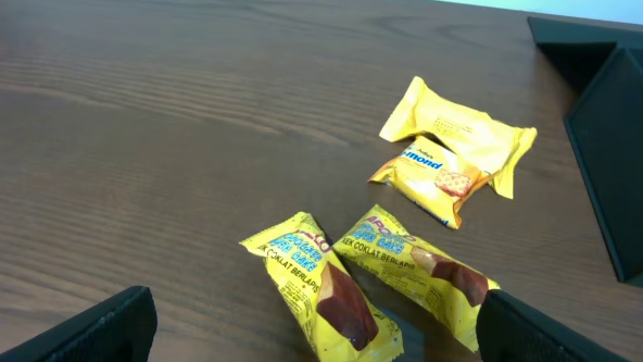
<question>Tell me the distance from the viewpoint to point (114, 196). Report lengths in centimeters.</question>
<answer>26.7 cm</answer>
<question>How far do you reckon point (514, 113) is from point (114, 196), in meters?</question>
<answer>0.375 m</answer>
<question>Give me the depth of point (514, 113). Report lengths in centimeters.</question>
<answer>35.9 cm</answer>
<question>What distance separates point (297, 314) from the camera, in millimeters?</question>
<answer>196 mm</answer>
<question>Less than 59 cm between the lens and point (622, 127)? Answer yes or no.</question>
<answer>yes</answer>
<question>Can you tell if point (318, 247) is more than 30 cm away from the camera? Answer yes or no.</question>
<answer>no</answer>
